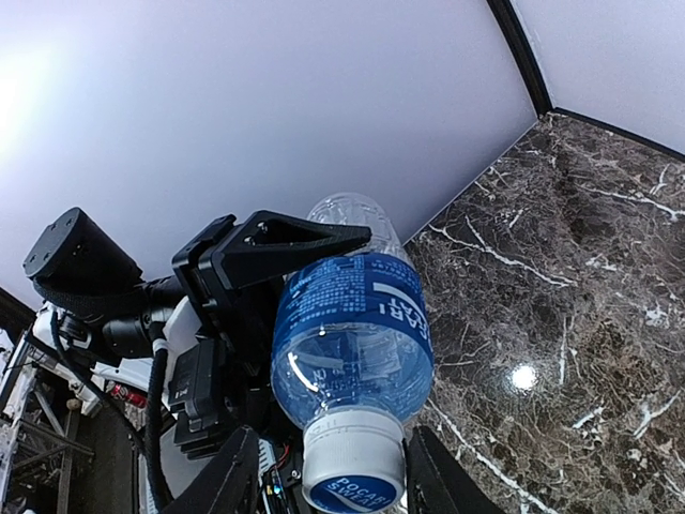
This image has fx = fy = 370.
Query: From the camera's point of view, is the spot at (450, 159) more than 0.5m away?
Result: yes
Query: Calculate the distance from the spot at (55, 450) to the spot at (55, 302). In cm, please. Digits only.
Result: 345
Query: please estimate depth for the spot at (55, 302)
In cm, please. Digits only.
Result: 18
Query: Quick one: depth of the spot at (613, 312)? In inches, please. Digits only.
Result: 14
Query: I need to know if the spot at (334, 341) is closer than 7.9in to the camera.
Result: yes
